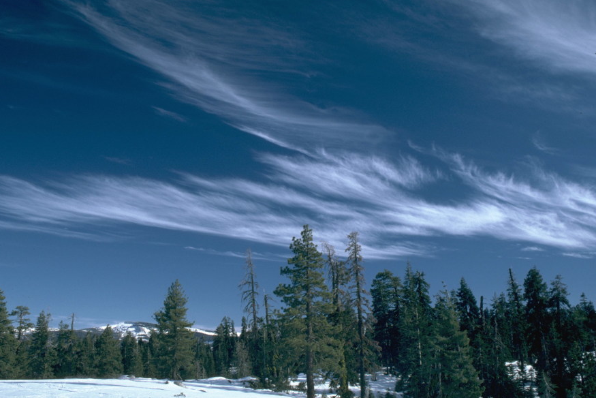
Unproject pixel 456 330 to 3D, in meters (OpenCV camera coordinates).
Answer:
(14.33, 11.92, 33.39)

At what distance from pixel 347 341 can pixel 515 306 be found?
29.9 metres

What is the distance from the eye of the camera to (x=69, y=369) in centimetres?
5549

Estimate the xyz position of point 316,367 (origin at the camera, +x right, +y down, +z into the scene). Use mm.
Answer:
(1259, 11739, 25385)

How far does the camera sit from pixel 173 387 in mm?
20940

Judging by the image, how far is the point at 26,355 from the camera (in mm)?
48129

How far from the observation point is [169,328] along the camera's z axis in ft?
137

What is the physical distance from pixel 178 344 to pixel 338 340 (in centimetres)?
2220

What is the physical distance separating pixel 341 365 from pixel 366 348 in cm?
365

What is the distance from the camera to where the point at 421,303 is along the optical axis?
148ft

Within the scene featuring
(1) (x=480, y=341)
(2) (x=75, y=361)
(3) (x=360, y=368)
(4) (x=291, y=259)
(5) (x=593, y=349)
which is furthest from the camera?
(2) (x=75, y=361)

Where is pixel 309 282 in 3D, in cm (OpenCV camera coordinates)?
(82, 608, 2639)

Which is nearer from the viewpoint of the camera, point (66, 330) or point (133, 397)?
point (133, 397)

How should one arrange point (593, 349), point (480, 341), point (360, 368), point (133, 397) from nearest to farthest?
point (133, 397) < point (360, 368) < point (480, 341) < point (593, 349)

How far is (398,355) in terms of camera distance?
4607cm

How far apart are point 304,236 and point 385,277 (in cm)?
2169

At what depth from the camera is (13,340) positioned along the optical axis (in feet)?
134

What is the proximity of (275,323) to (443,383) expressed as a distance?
1784cm

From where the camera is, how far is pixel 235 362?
65.5 meters

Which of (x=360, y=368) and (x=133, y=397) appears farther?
(x=360, y=368)

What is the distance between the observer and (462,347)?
110 ft

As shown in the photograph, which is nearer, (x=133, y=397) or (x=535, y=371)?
(x=133, y=397)

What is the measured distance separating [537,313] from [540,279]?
13.6ft
